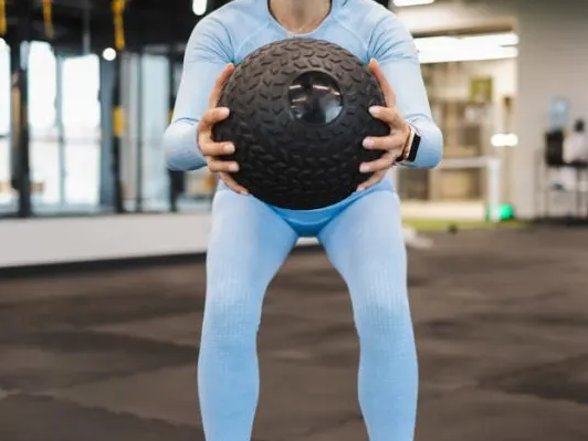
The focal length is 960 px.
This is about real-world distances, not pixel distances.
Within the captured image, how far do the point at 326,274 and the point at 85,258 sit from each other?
1.93m

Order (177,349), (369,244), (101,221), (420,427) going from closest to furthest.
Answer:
(369,244) → (420,427) → (177,349) → (101,221)

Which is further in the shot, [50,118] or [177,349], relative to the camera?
[50,118]

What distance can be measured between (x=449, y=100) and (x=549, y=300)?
10566 millimetres

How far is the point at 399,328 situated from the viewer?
5.45ft

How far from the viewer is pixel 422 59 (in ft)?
47.7

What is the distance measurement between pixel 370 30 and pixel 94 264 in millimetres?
6051

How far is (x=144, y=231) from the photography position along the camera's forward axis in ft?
26.3

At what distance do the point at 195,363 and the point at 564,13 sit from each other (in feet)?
34.1

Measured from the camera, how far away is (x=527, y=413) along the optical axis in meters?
2.93

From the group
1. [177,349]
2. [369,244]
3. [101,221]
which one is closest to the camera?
[369,244]

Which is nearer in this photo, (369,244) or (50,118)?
(369,244)

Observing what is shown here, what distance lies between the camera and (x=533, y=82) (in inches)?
513

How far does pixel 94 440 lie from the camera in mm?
2640

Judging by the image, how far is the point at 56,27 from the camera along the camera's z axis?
7.97 m

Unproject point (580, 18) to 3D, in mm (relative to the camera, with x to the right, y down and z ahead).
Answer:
(3799, -2680, 12665)

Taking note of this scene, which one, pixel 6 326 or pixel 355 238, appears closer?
pixel 355 238

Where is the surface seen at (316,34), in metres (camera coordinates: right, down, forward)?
(0.04, -0.35, 1.83)

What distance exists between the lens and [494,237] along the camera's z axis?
1073 centimetres

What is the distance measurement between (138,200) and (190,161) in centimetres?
677

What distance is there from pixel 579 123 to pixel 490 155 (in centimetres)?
302

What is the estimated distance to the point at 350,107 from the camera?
5.04 ft

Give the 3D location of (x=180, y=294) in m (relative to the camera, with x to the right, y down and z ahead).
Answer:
(-0.71, 0.46, 6.01)
